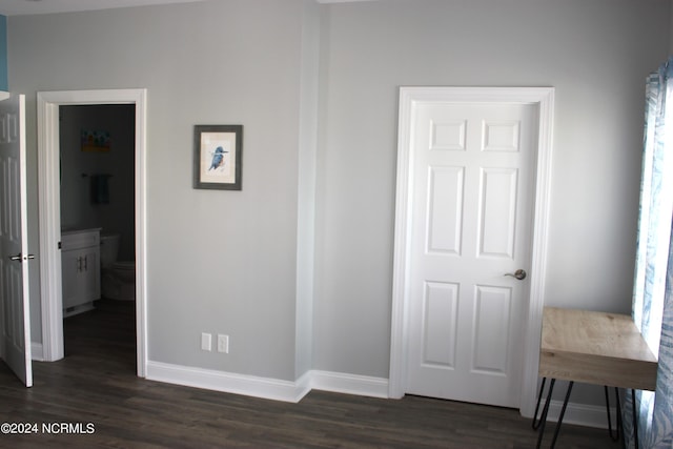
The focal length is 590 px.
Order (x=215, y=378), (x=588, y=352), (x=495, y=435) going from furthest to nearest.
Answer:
(x=215, y=378) → (x=495, y=435) → (x=588, y=352)

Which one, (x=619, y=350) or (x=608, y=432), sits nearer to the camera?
(x=619, y=350)

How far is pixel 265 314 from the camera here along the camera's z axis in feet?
13.1

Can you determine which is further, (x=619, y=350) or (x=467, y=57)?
(x=467, y=57)

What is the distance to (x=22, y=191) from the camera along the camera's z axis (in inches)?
156

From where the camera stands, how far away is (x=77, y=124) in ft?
21.7

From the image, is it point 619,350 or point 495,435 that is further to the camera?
point 495,435

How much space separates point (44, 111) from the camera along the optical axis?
14.7 feet

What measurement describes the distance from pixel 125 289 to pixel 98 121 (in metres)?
1.96

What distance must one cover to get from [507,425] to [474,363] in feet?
1.49

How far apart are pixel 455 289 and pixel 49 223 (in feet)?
10.2

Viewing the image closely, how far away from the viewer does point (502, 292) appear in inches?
153

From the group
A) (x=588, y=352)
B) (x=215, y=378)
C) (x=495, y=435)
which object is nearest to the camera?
(x=588, y=352)

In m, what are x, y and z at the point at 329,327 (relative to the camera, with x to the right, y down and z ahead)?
(-0.05, 0.72, 4.16)

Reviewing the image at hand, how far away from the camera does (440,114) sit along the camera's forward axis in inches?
153

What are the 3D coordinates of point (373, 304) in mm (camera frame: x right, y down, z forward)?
(256, 549, 4066)

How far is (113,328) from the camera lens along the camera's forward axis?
5543 mm

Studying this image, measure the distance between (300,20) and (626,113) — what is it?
2.07 meters

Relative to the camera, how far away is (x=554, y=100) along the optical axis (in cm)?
363

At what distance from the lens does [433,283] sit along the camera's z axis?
400cm

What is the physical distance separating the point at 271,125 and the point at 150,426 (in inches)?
78.8

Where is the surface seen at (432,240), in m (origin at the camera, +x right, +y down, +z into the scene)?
(0.65, 0.11, 3.99)

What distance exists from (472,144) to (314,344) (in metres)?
1.76
